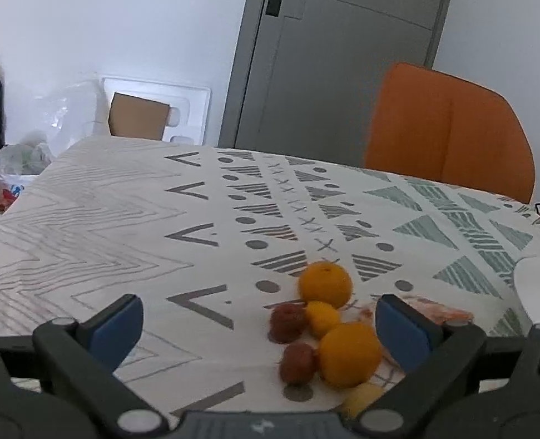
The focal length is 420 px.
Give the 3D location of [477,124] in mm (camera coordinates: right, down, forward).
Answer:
(493, -221, 876)

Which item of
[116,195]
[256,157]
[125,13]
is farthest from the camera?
[125,13]

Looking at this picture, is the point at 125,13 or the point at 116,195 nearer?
the point at 116,195

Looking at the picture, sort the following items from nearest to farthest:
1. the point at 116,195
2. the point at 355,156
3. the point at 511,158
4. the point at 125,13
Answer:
1. the point at 116,195
2. the point at 511,158
3. the point at 125,13
4. the point at 355,156

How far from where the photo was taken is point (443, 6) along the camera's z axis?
5.241 feet

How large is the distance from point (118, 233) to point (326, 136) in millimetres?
1606

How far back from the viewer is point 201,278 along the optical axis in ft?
0.98

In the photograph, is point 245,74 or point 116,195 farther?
point 245,74

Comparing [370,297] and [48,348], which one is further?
[370,297]

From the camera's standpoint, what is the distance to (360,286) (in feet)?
1.12

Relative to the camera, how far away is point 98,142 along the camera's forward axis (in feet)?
1.60

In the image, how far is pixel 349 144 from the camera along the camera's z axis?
73.74 inches

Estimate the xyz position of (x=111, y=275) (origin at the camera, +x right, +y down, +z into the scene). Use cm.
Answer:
(-11.2, 4.0, 27.8)

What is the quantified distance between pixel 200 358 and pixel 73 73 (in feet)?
5.45

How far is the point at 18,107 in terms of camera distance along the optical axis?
1.54 meters

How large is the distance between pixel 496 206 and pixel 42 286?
0.62 meters

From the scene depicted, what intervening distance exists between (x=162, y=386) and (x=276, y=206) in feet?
0.82

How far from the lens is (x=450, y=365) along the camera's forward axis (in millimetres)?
77

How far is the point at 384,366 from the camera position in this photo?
0.26m

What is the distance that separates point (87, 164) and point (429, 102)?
28.18 inches

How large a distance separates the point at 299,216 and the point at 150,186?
0.508ft

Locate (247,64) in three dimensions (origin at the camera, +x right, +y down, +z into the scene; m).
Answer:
(-0.091, -0.640, 1.635)

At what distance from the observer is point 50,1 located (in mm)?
1354
